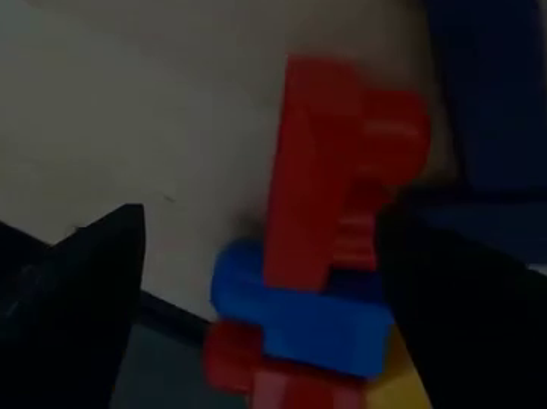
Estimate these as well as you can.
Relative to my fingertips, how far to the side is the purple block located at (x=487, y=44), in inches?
right: 2 inches
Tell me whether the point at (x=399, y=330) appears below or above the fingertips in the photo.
below
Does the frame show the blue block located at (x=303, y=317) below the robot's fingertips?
yes
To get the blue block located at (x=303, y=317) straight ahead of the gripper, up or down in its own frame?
down
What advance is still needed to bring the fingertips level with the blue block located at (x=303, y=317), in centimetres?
3 centimetres
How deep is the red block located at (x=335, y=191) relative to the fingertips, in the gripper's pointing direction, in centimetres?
2 centimetres
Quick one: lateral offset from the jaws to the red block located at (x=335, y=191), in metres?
right: 0.02 metres
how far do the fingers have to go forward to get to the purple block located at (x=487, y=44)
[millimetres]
27 millimetres
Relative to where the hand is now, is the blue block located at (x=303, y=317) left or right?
right
